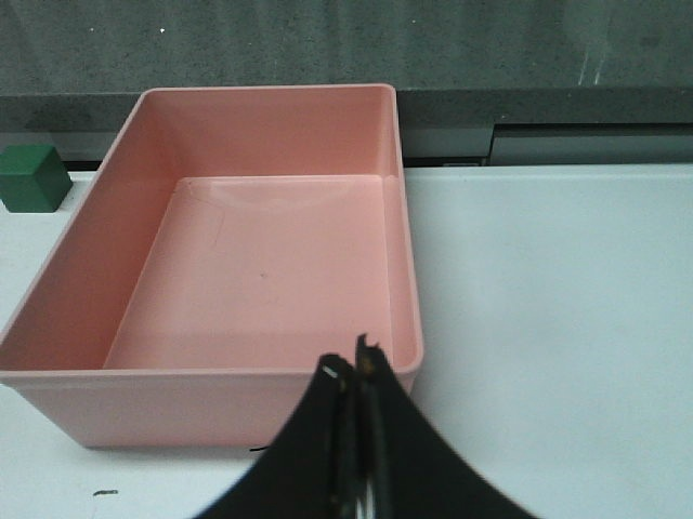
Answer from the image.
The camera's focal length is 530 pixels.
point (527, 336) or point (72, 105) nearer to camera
point (527, 336)

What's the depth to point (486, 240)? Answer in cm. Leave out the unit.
50.0

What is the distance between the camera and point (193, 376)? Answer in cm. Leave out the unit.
28.8

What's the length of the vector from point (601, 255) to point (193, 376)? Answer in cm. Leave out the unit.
37.2

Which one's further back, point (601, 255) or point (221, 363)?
point (601, 255)

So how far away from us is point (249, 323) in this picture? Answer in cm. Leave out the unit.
43.3

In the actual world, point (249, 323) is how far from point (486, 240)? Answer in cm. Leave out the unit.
23.1

